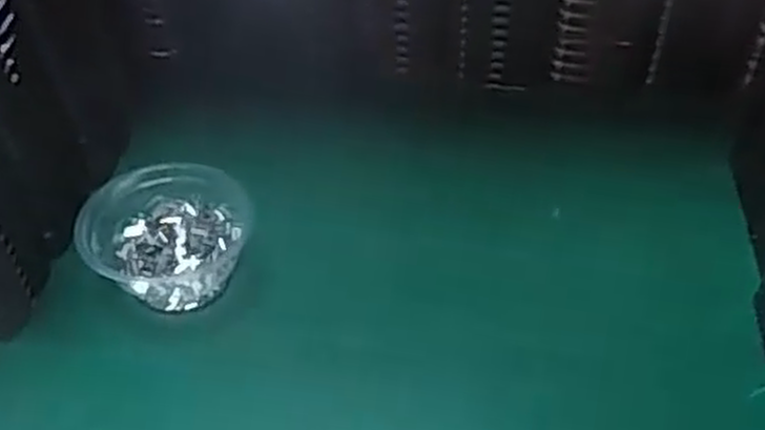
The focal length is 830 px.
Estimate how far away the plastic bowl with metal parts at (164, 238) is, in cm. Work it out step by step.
Endpoints: (73, 231), (251, 231)
True size ~ 12.3 cm
Apparent size = 251 - 73 = 178 px
Distance from the camera = focal length * true size / apparent size = 830 * 12.3 / 178 = 57.4 cm
